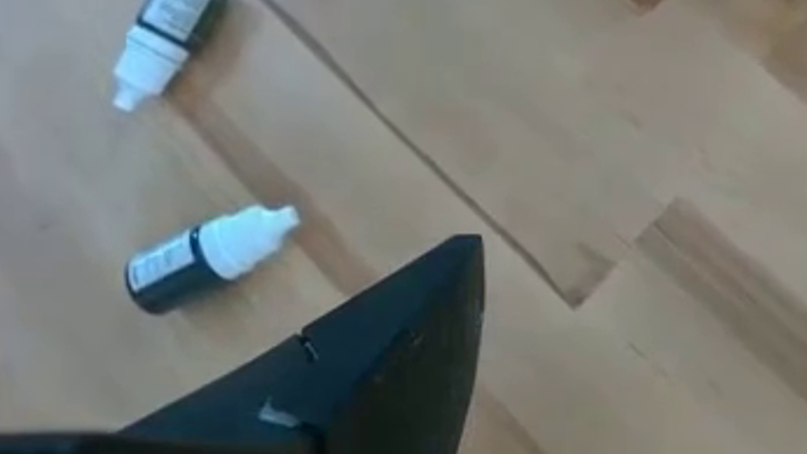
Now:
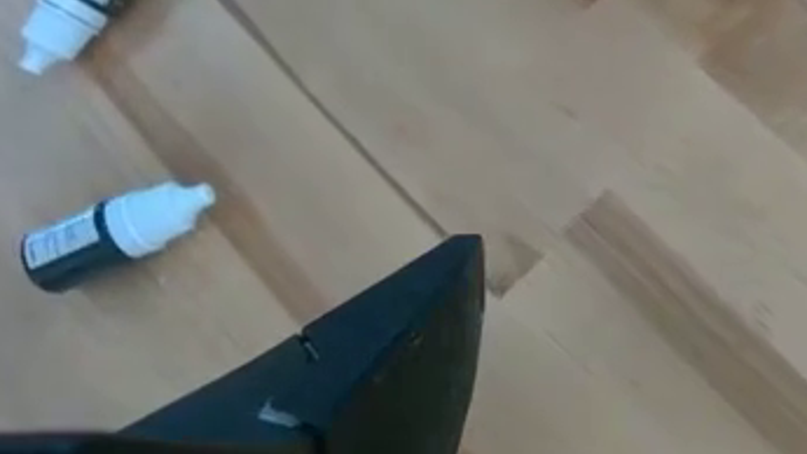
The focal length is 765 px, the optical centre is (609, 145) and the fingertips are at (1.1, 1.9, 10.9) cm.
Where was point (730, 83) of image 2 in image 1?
[794, 82]
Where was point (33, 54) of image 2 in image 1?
[125, 92]
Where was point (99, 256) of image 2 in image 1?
[195, 278]
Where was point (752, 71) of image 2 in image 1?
out of view
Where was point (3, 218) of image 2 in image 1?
[107, 247]
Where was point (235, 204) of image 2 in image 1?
[317, 225]
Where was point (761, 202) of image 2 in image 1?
out of view
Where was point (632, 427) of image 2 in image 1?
[712, 429]
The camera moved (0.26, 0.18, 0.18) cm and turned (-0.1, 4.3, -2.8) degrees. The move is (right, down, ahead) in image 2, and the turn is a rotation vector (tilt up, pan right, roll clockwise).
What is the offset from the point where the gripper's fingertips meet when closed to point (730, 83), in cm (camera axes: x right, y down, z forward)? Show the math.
Match in image 1: (794, 82)
Lens distortion: small
Without the rotation = (794, 82) rotated by (0.1, -4.3, 2.8) degrees = (737, 89)
Disparity in x = 737 - 730 = 7 px, too small to triangulate
Estimated depth ≈ 22.2 cm
Right of the camera = (x - centre x) × depth / focal length = (730 - 609) × 22.2 / 765 = 3.5 cm
Down from the camera = (y - centre y) × depth / focal length = (83 - 145) × 22.2 / 765 = -1.8 cm
Offset = (right, down, depth) - fingertips = (3.5, -1.8, 22.2) - (1.1, 1.9, 10.9) = (2.4, -3.7, 11.3) cm
Between the fingers? no
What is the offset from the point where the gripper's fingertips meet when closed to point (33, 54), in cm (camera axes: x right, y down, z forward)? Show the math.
Match in image 1: (125, 92)
Lens distortion: small, but the shift is too small to rely on once the turn is undone
Estimated depth ≈ 22.0 cm
Right of the camera ≈ -16.8 cm
Down from the camera ≈ -2.6 cm
Offset = (right, down, depth) - fingertips = (-16.8, -2.6, 22.0) - (1.1, 1.9, 10.9) = (-17.9, -4.5, 11.1) cm
Between the fingers? no
